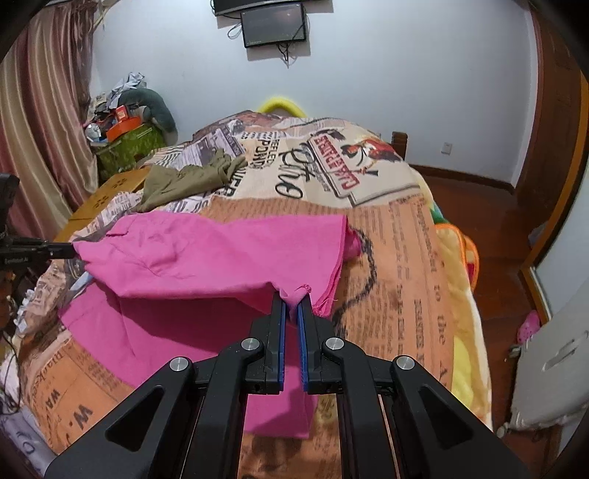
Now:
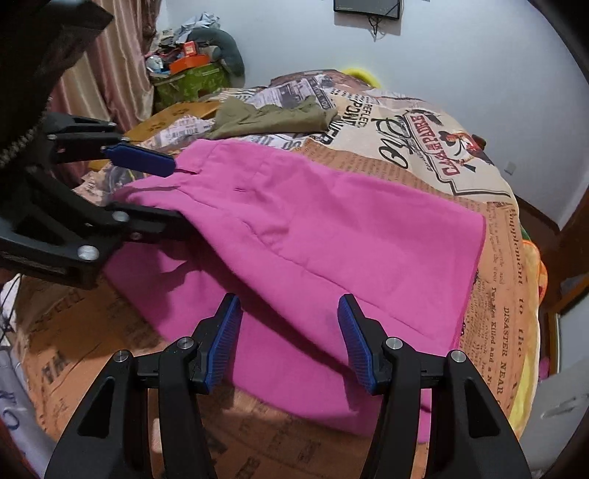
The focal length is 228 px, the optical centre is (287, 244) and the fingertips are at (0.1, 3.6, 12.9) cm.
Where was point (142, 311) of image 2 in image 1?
[96, 357]
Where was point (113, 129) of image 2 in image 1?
[42, 242]
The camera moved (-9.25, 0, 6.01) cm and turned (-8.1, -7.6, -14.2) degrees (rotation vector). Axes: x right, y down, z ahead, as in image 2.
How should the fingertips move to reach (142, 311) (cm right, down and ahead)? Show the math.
In image 1: (96, 357)
Lens distortion: too large to triangulate
Depth by eye: about 11.1 cm
Right of the camera: about -8.6 cm
Down from the camera: about 4.0 cm
Offset = (right, down, depth) - fingertips = (-8.6, 4.0, 11.1) - (0.1, 3.6, 12.9) = (-8.7, 0.4, -1.8) cm
Between the fingers? no
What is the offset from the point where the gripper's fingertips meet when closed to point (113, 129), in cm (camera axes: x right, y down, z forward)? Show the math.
In image 1: (42, 242)
Lens distortion: too large to triangulate
Depth by eye: about 12.0 cm
Right of the camera: about -13.5 cm
Down from the camera: about -9.0 cm
Offset = (right, down, depth) - fingertips = (-13.5, -9.0, 12.0) - (0.1, 3.6, 12.9) = (-13.6, -12.6, -0.9) cm
Between the fingers? no
